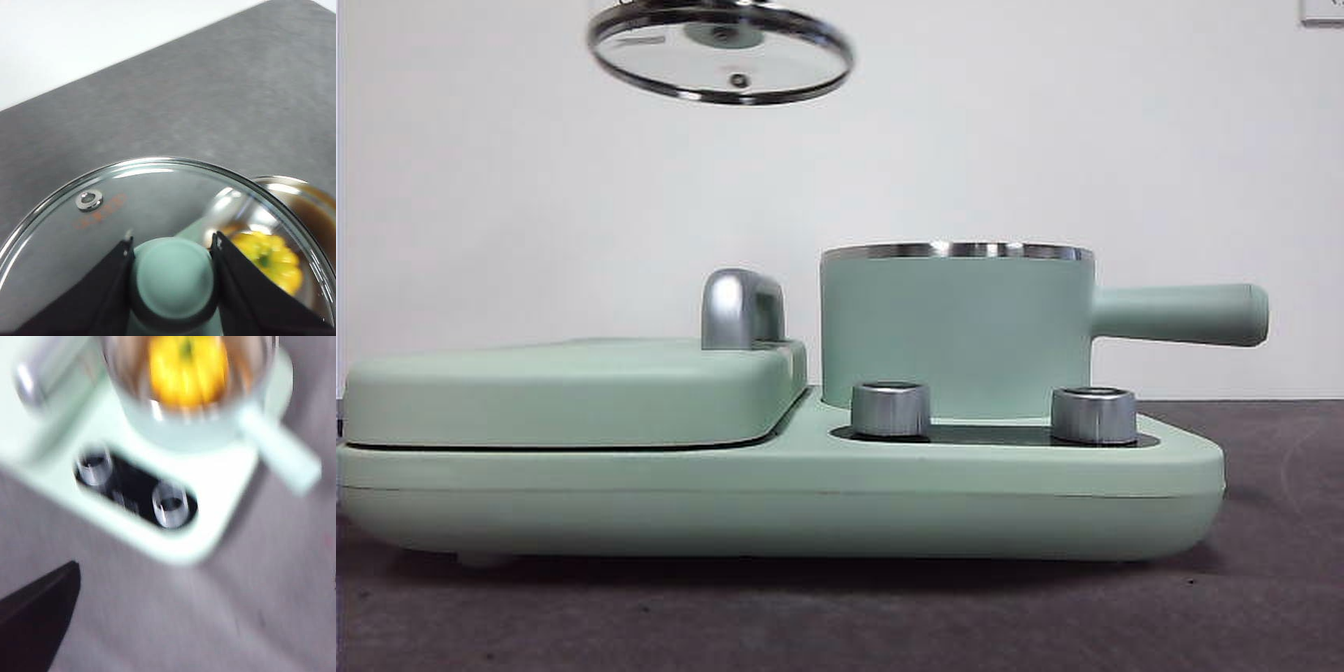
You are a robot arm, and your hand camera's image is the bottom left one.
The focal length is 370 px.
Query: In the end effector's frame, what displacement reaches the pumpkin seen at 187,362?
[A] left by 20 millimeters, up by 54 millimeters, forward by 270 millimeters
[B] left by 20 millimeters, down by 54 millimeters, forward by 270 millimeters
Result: A
